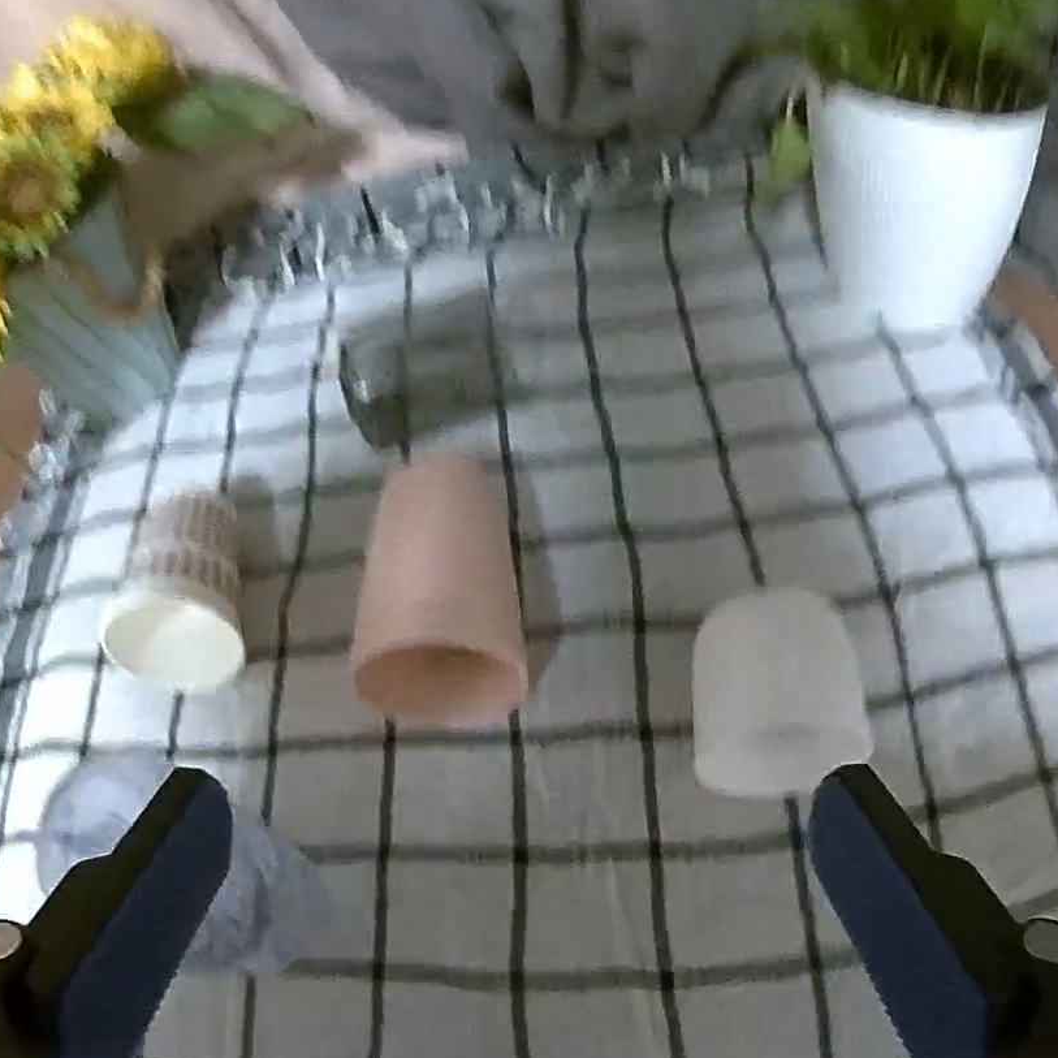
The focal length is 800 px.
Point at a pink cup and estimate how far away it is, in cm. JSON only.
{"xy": [431, 591], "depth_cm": 31.6}
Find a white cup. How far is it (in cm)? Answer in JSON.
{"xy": [171, 626], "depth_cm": 35.4}
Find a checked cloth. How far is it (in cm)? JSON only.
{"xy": [583, 967], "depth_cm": 28.2}
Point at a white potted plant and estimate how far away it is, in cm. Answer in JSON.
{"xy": [915, 138], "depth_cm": 32.1}
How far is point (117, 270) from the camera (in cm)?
44.9
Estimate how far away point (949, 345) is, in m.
0.422
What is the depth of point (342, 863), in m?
0.325
